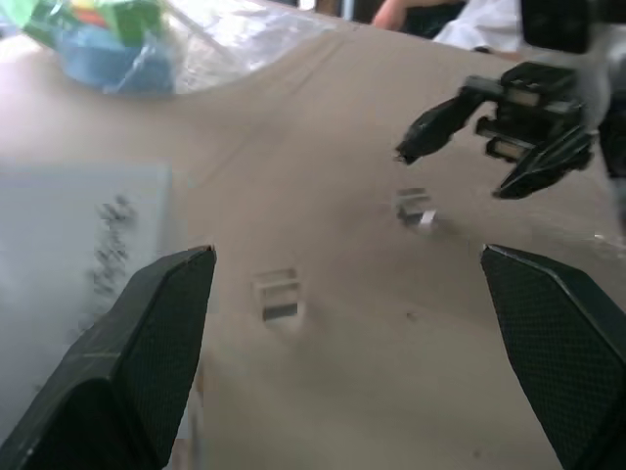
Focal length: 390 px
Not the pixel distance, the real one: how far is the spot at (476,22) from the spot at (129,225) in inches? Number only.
37.7

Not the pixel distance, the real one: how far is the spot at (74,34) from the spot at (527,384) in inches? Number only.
20.8

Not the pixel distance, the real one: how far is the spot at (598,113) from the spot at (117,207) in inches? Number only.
10.6

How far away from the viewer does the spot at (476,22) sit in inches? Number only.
32.9

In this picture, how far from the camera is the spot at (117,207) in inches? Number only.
4.6

